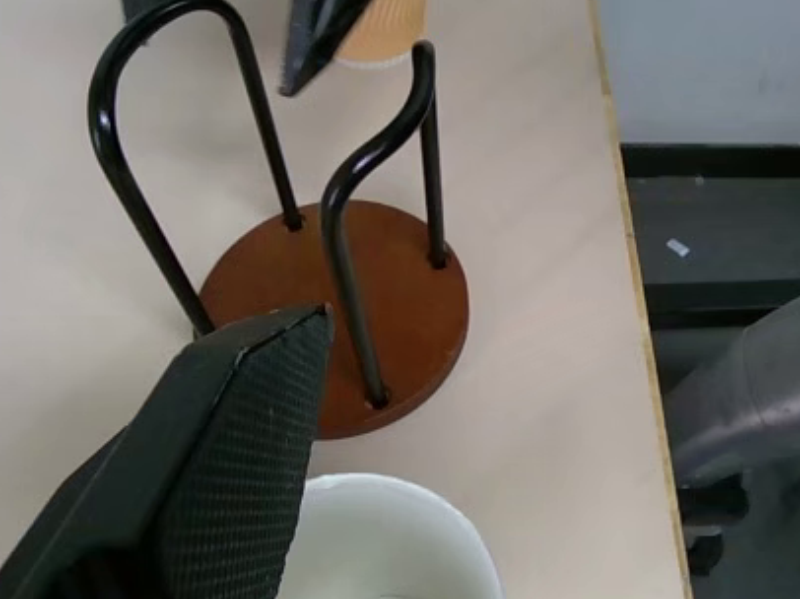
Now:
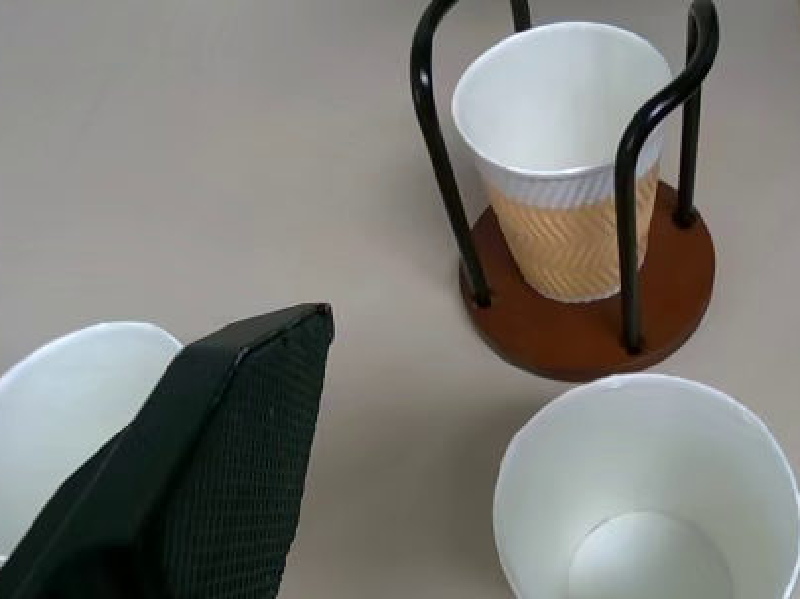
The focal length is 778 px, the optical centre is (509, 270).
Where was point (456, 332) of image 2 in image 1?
hidden
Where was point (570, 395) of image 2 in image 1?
hidden
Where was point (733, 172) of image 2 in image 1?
[510, 216]
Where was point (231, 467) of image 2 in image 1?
on the gripper
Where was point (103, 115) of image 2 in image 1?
out of view
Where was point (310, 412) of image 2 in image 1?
on the gripper
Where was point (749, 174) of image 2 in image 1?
[526, 219]
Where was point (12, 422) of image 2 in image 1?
out of view
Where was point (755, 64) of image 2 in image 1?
[541, 101]
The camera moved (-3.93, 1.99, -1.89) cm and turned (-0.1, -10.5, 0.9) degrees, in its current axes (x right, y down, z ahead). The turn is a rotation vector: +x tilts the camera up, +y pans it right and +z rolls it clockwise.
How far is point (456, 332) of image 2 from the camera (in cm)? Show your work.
Match in image 1: hidden, so can't triangulate
Estimated depth: about 31.9 cm
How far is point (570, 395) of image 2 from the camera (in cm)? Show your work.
Match in image 1: hidden, so can't triangulate
Estimated depth: about 20.7 cm
